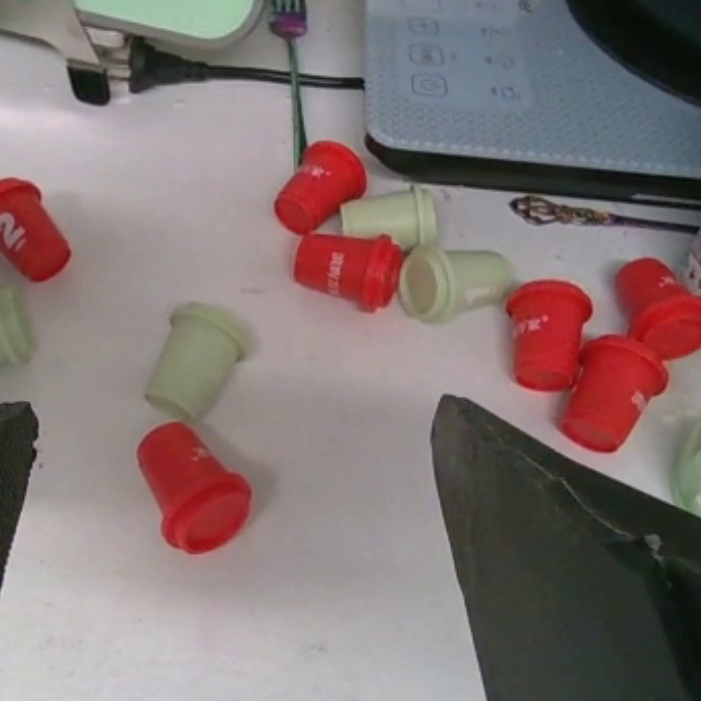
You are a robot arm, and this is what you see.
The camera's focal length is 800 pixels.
(1) The length of the red capsule is what?
Options: 0.02 m | 0.05 m
Solution: 0.05 m
(2) The fork seen at (290, 37) and the red capsule seen at (192, 486): distance?
Options: 0.32 m | 1.54 m | 0.15 m | 0.70 m
Solution: 0.32 m
(3) Before I do anything, I need to know how wide the red capsule is. A rough figure will do.
Solution: 0.03 m
(4) Need depth of the fork from the camera.
Options: 0.50 m | 1.08 m | 2.36 m
Solution: 0.50 m
